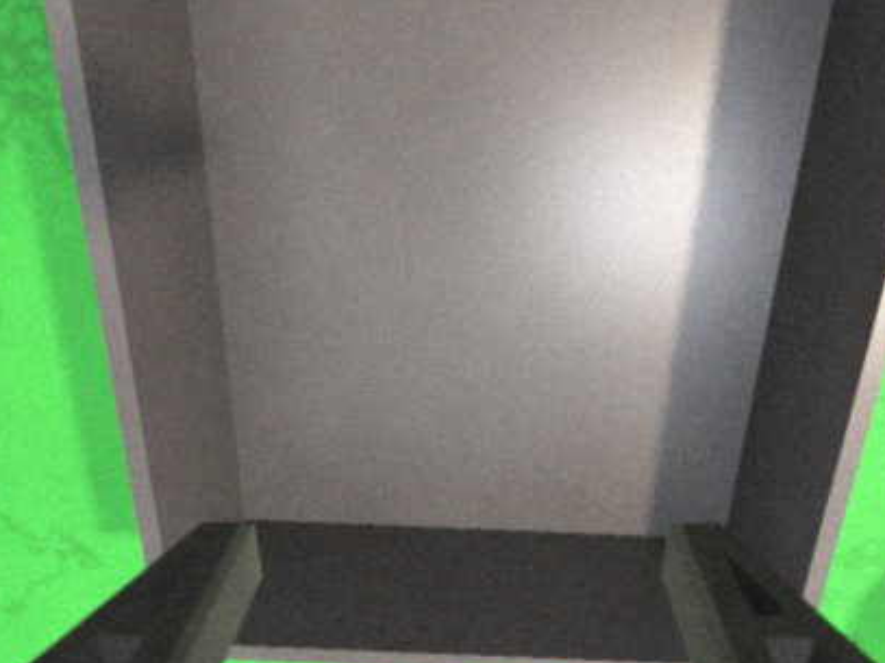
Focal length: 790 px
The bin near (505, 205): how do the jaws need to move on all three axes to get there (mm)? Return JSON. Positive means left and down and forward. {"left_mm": -9, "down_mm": -8, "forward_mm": 179}
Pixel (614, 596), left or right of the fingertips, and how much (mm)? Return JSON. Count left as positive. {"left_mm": -47}
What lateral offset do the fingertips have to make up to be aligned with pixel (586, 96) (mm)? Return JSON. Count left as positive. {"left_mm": -32}
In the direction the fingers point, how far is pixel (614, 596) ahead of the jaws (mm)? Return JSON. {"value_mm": 139}
